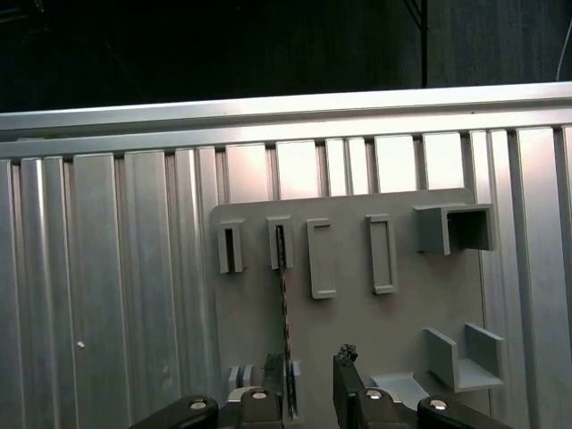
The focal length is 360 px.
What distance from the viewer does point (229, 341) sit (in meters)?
0.271

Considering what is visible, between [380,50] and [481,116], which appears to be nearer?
[481,116]

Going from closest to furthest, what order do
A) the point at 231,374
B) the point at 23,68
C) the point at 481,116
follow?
1. the point at 231,374
2. the point at 481,116
3. the point at 23,68

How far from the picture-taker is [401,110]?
0.288 m

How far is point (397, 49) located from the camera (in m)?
1.150

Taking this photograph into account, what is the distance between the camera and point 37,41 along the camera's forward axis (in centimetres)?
109.0

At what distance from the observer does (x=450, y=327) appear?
0.911 ft

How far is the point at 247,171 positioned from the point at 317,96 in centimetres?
8.3

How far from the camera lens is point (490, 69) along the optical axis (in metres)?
1.171

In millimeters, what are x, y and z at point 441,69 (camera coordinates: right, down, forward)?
(520, -496, 1161)

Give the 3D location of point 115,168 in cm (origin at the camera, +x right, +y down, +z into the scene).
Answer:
(-13.4, -4.0, 27.9)

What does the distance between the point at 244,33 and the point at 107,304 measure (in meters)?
1.077

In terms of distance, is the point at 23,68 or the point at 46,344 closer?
the point at 46,344

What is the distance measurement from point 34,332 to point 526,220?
402mm

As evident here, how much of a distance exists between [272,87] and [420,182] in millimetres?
936

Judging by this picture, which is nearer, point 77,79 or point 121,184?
point 121,184

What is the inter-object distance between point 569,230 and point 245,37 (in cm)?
108.3

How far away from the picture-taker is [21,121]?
272 mm

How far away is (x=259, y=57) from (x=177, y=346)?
1.050m

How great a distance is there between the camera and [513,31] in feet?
3.886

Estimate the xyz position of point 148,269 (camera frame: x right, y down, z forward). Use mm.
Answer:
(-106, 39, 275)

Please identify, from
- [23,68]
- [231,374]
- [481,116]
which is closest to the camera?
[231,374]

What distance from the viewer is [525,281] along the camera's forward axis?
287mm
